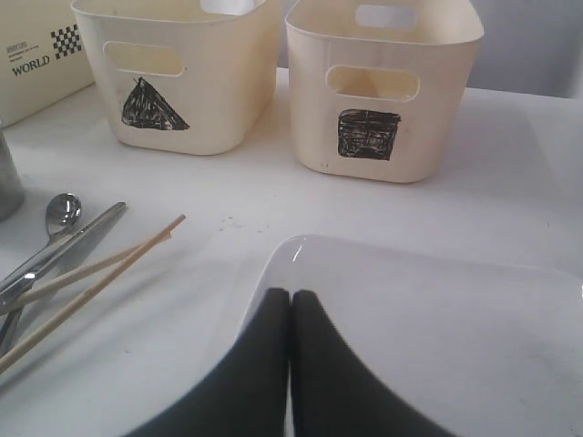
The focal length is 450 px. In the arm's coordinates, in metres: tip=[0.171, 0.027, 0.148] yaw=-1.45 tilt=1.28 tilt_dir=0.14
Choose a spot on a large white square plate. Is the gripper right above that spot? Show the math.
Large white square plate: at (437, 329)
Spot straight below the gripper: below the image
Error right in the image: about 0.101 m
Error up in the image: about 0.123 m
Image right, in the arm's axes = (cos(yaw), sin(yaw)) = (cos(-1.45), sin(-1.45)) = (0.121, -0.993)
Image up, in the arm's axes = (-sin(yaw), cos(yaw)) = (0.993, 0.121)
Move = error right * image right + error up * image up = 0.101 * (0.121, -0.993) + 0.123 * (0.993, 0.121) = (0.134, -0.085) m
Target = tip + move = (0.171, 0.027) + (0.134, -0.085) = (0.305, -0.058) m
Distance to move = sqrt(0.134^2 + (-0.085)^2) = 0.159 m
Lined up (within 0.02 m)? 0.159 >= 0.02, so no
